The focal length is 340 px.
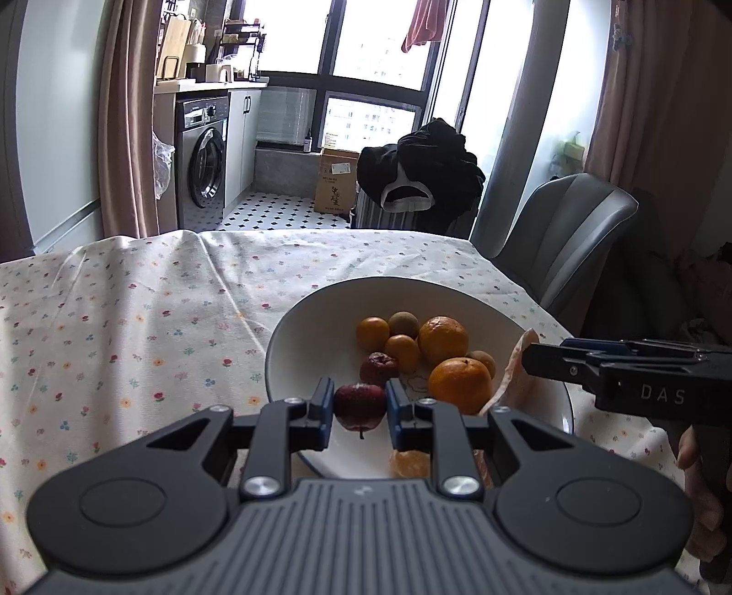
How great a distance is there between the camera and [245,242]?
37.9cm

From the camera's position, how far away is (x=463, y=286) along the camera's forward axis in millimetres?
382

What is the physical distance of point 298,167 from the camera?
251.1cm

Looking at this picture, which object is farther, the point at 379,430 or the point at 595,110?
the point at 595,110

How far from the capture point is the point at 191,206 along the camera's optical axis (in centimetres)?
153.2

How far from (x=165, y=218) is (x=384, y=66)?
78.57 inches

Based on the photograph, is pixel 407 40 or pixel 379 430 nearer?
pixel 379 430

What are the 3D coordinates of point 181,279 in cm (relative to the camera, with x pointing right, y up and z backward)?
(-17.8, 2.6, -30.4)

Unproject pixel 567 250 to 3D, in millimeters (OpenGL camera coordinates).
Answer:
(632, 168, -891)

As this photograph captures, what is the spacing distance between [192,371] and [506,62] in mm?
1711

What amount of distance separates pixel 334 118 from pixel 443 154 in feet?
5.861

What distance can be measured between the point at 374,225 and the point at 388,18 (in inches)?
78.56

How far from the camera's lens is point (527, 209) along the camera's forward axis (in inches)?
43.55

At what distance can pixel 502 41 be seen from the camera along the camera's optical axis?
46.33 inches

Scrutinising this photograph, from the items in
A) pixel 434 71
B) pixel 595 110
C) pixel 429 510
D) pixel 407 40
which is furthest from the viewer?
pixel 434 71

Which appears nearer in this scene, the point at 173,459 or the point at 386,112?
the point at 173,459

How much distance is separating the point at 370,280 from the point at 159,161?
1.258 m

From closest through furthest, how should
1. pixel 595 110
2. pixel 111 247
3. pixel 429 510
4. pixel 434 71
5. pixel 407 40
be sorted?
pixel 429 510, pixel 111 247, pixel 595 110, pixel 407 40, pixel 434 71

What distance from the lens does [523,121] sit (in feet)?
3.266

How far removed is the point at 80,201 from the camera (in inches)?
28.35

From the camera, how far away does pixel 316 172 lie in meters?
2.508

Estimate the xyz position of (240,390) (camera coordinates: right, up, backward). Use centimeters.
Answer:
(-8.2, -5.8, -21.7)

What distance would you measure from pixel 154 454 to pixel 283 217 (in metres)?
2.356
